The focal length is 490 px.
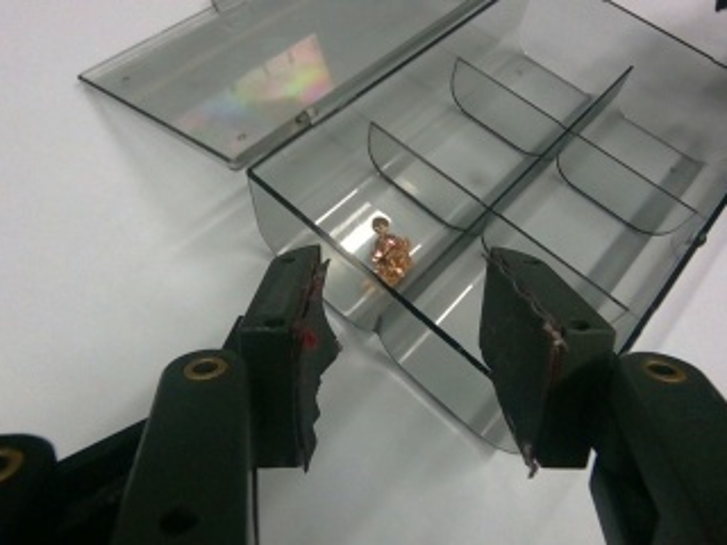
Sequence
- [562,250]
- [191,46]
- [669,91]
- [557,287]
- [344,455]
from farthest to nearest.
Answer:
[191,46], [669,91], [562,250], [344,455], [557,287]

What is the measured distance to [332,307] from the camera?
187mm

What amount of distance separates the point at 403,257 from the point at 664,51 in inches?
5.93

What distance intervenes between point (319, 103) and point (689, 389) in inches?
5.81

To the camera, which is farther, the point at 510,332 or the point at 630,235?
the point at 630,235

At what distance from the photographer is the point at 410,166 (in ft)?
0.66

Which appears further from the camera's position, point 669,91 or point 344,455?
point 669,91

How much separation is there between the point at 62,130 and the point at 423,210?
16.4 centimetres

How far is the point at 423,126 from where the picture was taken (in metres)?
0.23

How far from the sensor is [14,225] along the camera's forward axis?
19.2 cm

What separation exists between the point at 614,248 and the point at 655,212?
0.070 feet

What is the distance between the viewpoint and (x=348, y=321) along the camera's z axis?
185 millimetres

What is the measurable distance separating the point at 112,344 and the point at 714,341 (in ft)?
0.75

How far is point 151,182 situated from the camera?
0.21m

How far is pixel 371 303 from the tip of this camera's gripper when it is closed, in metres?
0.05

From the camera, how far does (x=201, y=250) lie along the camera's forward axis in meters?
0.19

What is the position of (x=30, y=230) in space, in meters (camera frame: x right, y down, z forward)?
(-0.131, -0.017, 0.192)

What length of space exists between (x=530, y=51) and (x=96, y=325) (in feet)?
0.81

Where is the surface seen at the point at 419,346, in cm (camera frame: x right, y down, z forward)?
(1.7, 2.3, 15.1)

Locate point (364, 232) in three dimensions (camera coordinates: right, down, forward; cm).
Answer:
(0.0, -1.6, 20.2)

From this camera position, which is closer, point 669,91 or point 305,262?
point 305,262

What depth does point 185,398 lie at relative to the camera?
0.203ft

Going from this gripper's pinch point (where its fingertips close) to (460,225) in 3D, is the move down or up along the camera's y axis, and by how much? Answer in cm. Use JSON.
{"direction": "up", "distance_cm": 2.1}

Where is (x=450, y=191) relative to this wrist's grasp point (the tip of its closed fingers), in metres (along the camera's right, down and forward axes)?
(0.025, -0.034, 0.081)

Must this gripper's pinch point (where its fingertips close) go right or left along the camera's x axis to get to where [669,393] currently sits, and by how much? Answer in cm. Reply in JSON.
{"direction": "right", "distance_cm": 3.0}

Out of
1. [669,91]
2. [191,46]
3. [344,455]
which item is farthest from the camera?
[191,46]

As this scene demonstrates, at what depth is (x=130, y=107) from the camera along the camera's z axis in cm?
22.7
